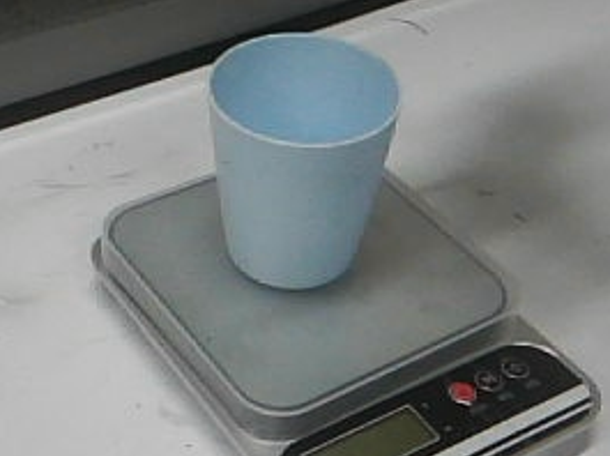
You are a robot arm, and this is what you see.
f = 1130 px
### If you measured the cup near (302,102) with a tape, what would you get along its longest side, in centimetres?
about 10.0 centimetres

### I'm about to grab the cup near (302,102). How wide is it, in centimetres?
about 6.3 centimetres

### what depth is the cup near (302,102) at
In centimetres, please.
about 46.3 centimetres

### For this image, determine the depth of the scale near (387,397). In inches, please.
about 18.0 inches

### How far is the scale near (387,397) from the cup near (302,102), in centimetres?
about 12.5 centimetres

